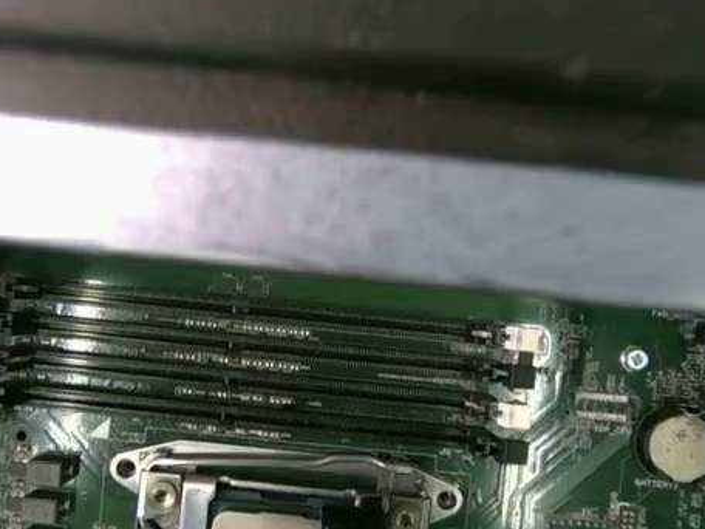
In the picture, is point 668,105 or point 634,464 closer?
point 668,105

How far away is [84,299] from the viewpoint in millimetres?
173

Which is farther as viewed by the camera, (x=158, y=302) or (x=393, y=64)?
(x=158, y=302)

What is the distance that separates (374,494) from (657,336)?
96 mm

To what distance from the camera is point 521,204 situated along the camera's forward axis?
0.106ft

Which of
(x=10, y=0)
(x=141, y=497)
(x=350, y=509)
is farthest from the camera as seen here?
(x=141, y=497)

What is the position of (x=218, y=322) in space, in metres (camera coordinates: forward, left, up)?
(0.176, 0.039, -0.017)

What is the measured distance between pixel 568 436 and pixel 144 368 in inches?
4.96

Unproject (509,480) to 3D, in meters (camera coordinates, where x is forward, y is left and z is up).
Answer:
(0.180, -0.046, -0.064)

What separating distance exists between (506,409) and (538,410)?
0.074ft

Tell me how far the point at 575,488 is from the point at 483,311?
0.059 m

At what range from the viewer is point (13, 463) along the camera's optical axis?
6.70 inches

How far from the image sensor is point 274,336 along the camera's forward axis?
0.580 ft

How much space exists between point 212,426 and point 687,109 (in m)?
0.162

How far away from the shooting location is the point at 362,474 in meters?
0.175

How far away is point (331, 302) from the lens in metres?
0.179

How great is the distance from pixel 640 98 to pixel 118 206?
27 millimetres

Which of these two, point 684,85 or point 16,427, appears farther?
point 16,427

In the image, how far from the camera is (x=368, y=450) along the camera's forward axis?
6.95 inches

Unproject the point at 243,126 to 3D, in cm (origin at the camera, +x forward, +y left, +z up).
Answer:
(3.2, 0.6, 0.7)

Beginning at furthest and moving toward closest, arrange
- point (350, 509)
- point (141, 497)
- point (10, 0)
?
point (141, 497), point (350, 509), point (10, 0)

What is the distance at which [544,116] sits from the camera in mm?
33

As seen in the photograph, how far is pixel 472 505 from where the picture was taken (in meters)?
0.179
